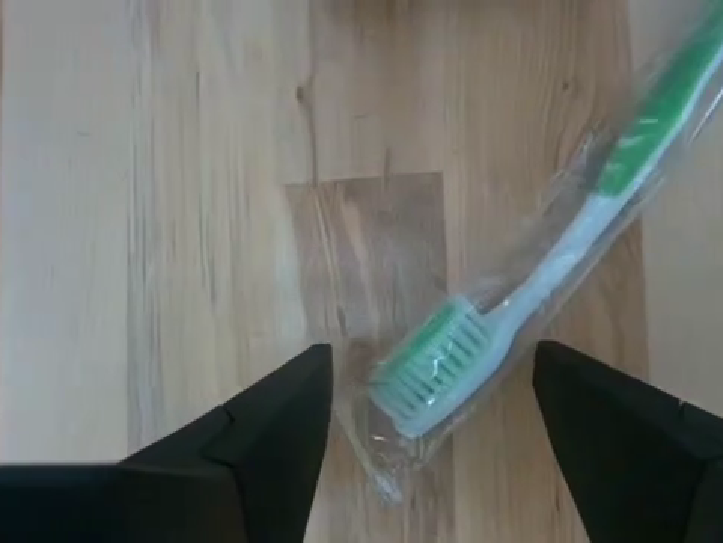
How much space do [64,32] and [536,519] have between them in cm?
18.2

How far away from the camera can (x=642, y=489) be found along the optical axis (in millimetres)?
67

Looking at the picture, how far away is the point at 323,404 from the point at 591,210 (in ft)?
0.233

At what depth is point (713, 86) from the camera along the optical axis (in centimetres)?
9.9

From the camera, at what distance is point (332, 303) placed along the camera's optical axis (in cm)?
12.0

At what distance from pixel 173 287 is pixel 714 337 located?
0.129m

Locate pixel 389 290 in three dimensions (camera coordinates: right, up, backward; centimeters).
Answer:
(0.7, -0.5, -11.7)

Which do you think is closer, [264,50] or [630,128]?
[630,128]

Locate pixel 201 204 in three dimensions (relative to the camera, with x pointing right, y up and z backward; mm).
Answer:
(-42, 18, -132)

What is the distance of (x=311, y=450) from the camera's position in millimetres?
87

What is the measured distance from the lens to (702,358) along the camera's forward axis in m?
0.097

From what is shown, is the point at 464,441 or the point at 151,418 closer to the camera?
the point at 464,441

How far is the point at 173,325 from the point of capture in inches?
5.21

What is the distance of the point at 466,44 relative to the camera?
0.376 ft

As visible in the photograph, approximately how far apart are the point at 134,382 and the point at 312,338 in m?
0.052

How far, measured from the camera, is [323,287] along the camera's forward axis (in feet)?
0.398
